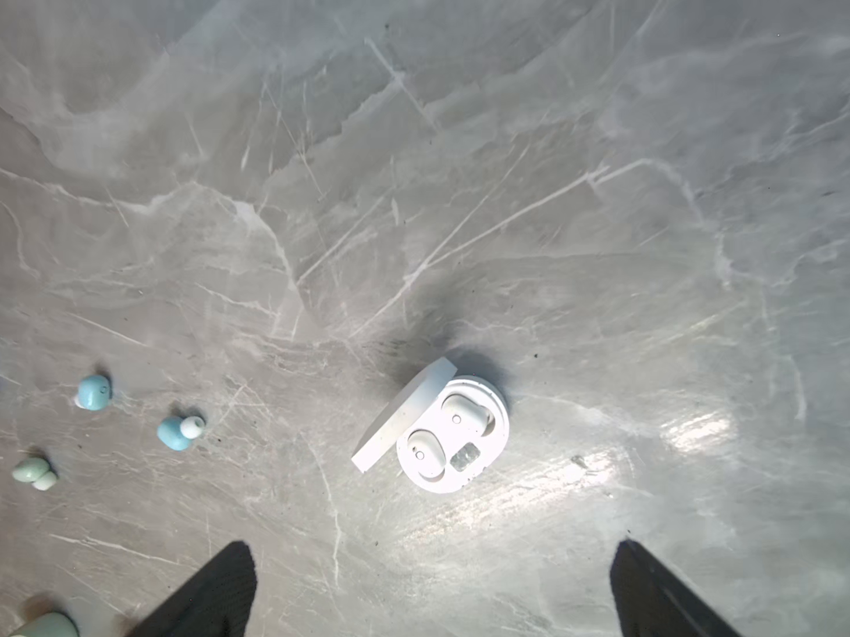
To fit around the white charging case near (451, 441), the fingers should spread 6 cm.
